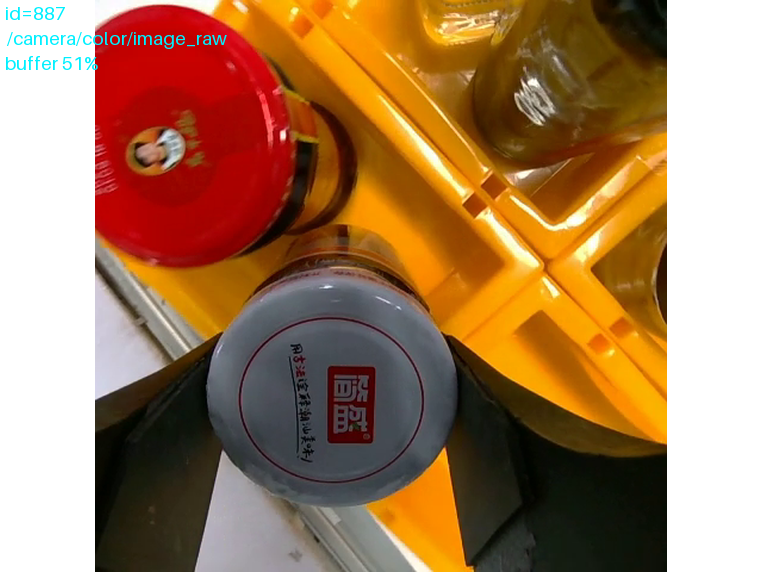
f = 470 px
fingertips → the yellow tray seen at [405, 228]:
11.2 cm
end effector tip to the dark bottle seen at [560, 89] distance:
9.8 cm
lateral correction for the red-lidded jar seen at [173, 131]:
left
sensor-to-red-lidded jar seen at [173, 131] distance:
11.5 cm
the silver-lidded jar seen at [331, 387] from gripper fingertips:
4.3 cm
